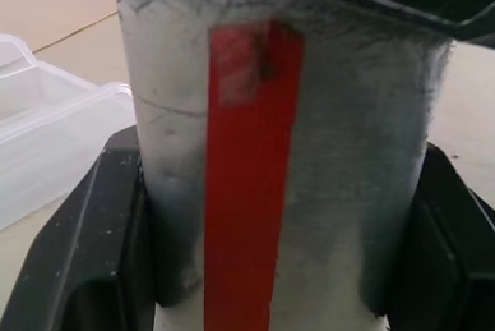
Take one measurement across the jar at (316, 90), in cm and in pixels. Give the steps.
True size ≈ 3.8 cm
Opposite edges: (136, 107), (439, 79)
Size in pixels = √((439 − 136)² + (107 − 79)²) = 304 px
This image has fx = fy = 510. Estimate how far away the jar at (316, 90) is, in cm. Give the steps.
Depth = focal length × true size / size in pixels = 510 × 3.8 / 304 = 6.4 cm
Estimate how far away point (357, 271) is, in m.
0.07
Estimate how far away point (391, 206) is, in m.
0.07
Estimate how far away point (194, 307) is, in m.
0.07
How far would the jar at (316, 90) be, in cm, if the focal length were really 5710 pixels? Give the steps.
Depth = focal length × true size / size in pixels = 5710 × 3.8 / 304 = 71.4 cm
